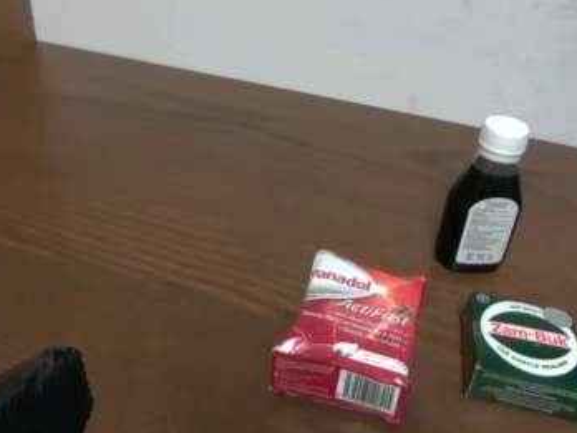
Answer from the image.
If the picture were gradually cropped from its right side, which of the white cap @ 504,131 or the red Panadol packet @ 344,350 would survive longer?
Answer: the red Panadol packet
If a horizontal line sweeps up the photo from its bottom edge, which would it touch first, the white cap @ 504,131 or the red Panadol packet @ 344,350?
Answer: the red Panadol packet
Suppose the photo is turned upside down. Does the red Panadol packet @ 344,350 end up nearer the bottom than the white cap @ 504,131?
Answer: no
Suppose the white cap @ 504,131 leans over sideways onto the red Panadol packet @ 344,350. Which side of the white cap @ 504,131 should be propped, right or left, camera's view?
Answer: left
